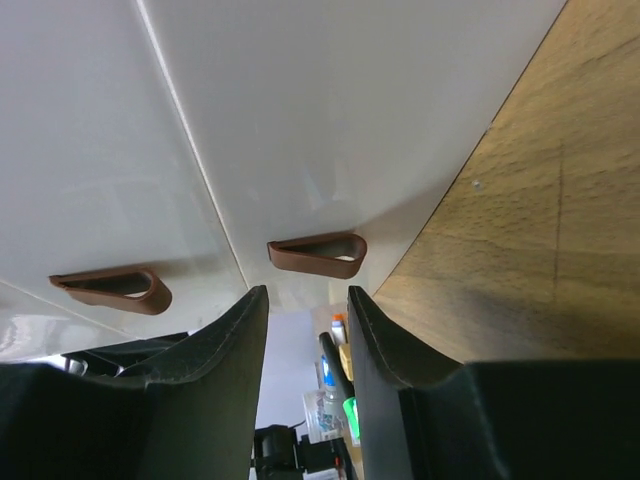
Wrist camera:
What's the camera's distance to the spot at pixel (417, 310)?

7.3 inches from the camera.

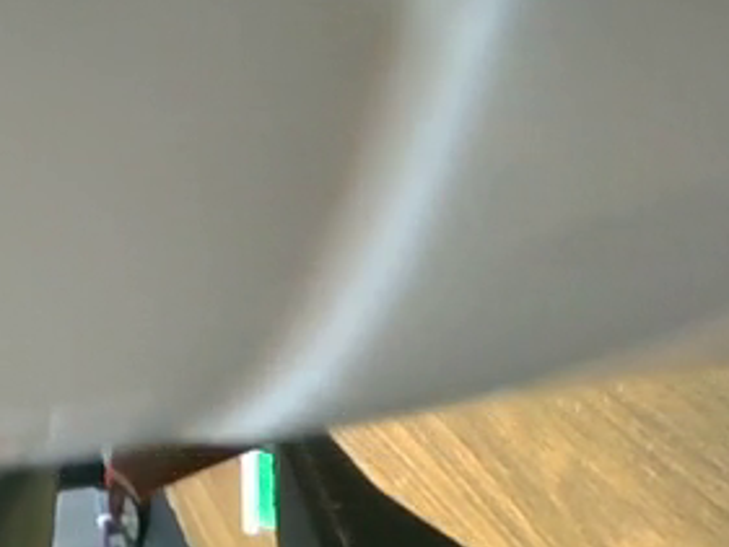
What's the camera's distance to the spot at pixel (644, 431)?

9.5 inches from the camera.

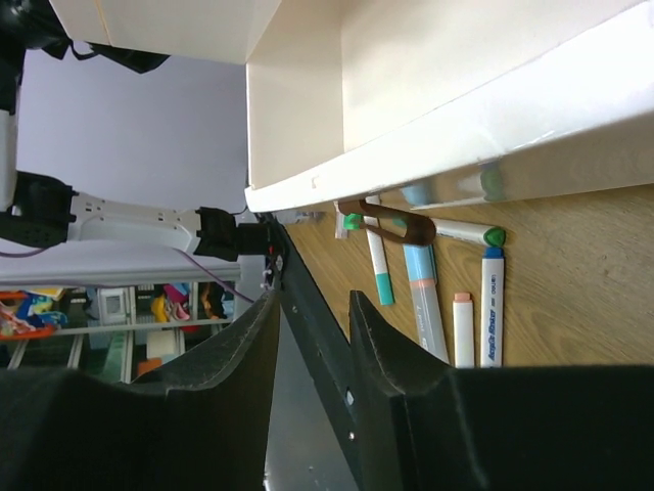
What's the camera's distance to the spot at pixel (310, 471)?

24.1 inches from the camera.

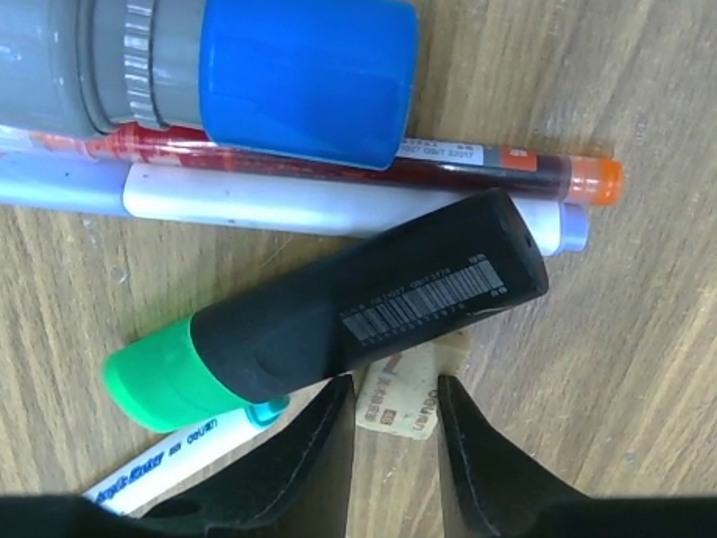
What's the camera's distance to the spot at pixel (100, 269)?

5.8 inches from the camera.

